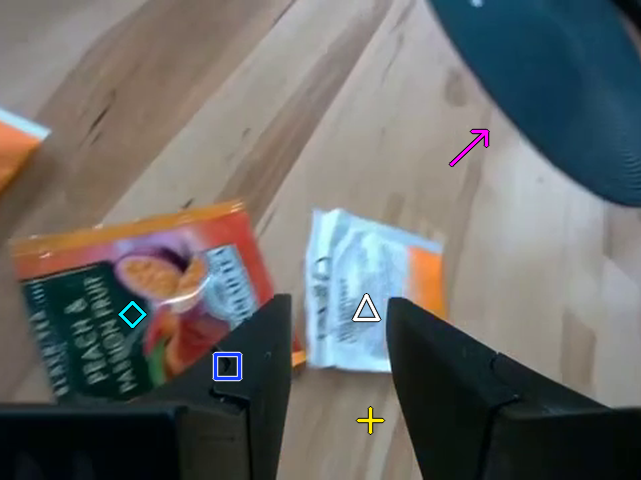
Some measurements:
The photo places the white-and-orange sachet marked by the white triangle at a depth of seven inches.
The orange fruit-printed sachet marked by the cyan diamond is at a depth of five inches.
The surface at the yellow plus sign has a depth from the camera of seven inches.
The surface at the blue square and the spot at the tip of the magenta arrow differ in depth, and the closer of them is the surface at the blue square.
